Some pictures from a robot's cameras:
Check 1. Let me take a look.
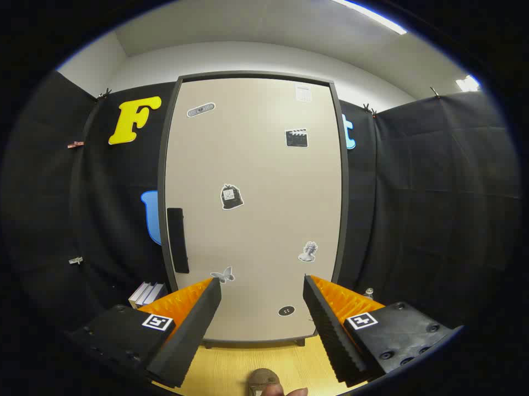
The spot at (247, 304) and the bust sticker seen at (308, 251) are 21.7 centimeters apart.
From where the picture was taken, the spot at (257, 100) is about 36.4 centimeters away.
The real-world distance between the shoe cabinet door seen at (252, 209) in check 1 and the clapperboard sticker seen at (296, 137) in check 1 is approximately 20.5 centimeters.
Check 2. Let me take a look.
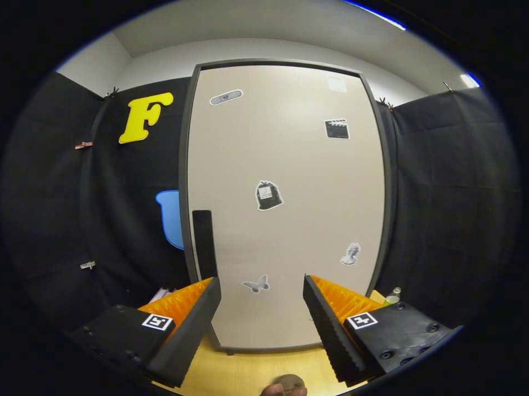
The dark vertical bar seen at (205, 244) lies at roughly 29.5 centimeters from the camera.
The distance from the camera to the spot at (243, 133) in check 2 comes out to 29.2 centimeters.
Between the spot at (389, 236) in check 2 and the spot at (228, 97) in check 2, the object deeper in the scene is the spot at (389, 236) in check 2.
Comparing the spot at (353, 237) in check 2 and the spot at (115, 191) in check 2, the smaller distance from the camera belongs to the spot at (353, 237) in check 2.
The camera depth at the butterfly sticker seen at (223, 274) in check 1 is 36.6 centimeters.
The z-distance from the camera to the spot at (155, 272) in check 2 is 66.5 centimeters.
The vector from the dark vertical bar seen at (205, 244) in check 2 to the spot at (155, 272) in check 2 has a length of 62.6 centimeters.
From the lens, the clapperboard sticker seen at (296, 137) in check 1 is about 37.8 centimeters away.
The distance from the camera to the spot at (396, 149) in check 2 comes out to 85.2 centimeters.
